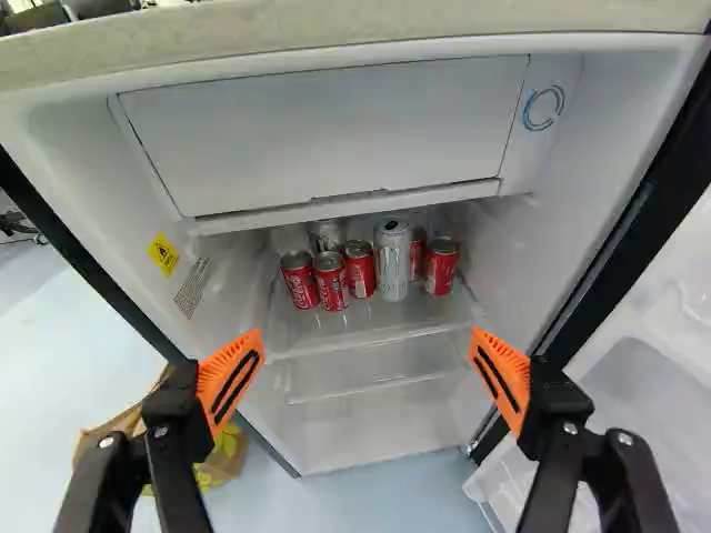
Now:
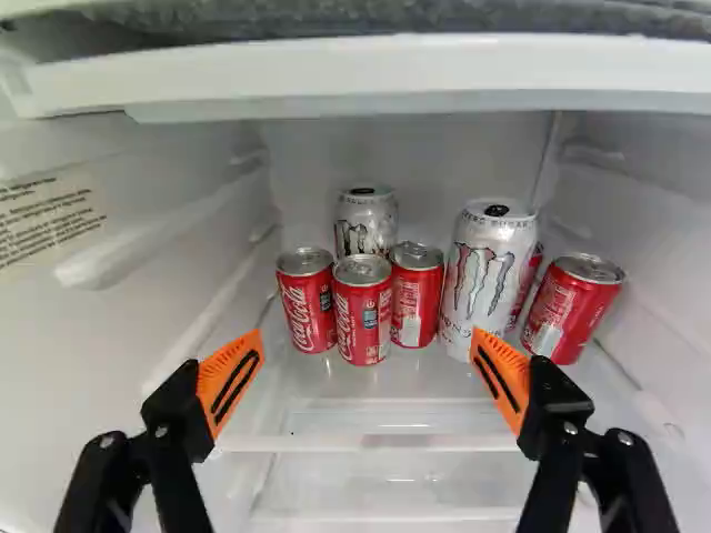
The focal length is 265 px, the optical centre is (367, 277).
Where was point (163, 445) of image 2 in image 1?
on the gripper
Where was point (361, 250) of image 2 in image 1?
[326, 249]
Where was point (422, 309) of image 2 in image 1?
[365, 277]
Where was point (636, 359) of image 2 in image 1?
[475, 287]
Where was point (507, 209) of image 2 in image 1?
[396, 223]
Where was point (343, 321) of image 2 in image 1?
[322, 289]
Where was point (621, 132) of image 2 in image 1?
hidden
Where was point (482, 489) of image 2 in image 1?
[413, 367]
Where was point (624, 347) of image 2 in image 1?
[472, 281]
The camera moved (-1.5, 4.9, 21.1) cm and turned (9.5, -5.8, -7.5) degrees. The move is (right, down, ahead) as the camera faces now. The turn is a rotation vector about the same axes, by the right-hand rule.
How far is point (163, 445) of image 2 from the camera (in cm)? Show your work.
In image 1: it moves with the camera, so can't triangulate
Depth by eye ≈ 9.8 cm
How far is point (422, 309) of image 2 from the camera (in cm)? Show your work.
In image 1: (365, 277)
Lens distortion: small
Without the rotation = (365, 277) rotated by (-9.5, 5.8, 7.5) degrees = (389, 323)
Disparity in x = 389 − 422 = -33 px
Pixels from centre = 389 − 367 = 22 px
Depth = (focal length × move right − pixels from centre × move ahead) / disparity = (265 × (-1.5) − 22 × 21.1) / (-33) = (-397.5 − 464.2) / (-33) = -861.7 / (-33) = 26.1 cm
